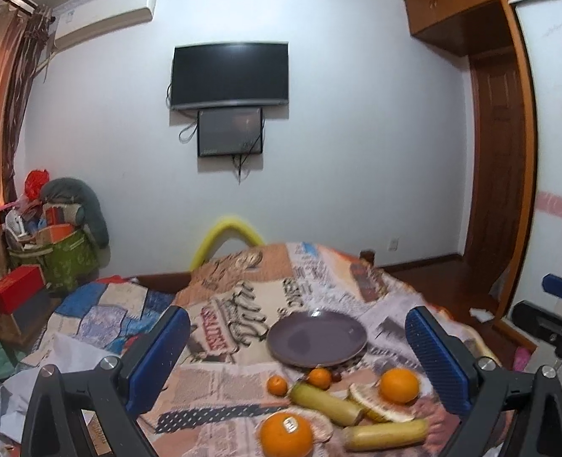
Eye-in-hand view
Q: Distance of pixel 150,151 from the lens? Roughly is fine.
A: 143 cm
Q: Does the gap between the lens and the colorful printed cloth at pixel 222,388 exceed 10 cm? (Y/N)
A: Y
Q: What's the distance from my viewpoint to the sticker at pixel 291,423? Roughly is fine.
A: 23 cm
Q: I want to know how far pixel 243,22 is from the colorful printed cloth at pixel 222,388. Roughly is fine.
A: 190 cm
